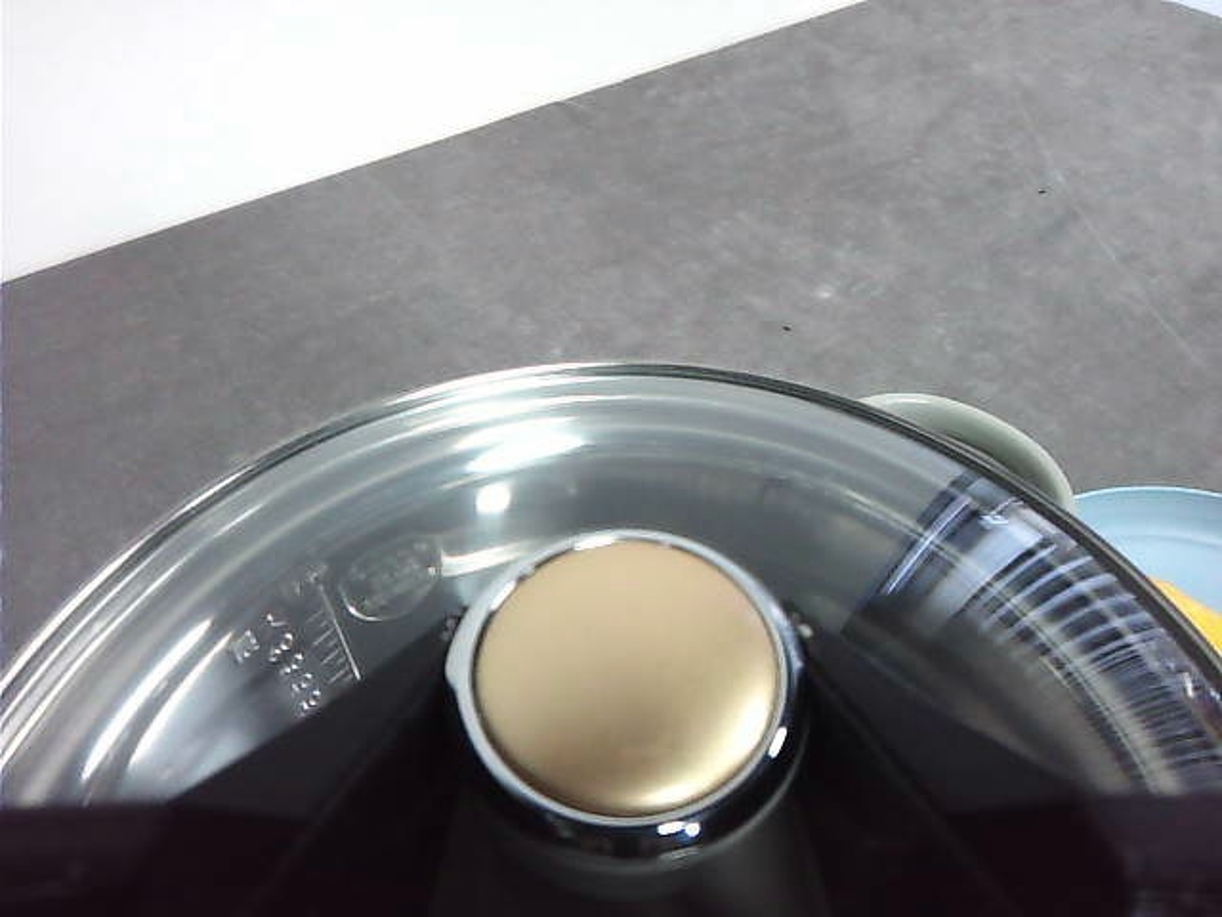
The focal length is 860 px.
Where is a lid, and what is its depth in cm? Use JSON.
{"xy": [340, 554], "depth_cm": 17.1}
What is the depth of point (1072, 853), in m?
0.06
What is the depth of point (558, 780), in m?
0.09
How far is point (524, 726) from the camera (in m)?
0.10
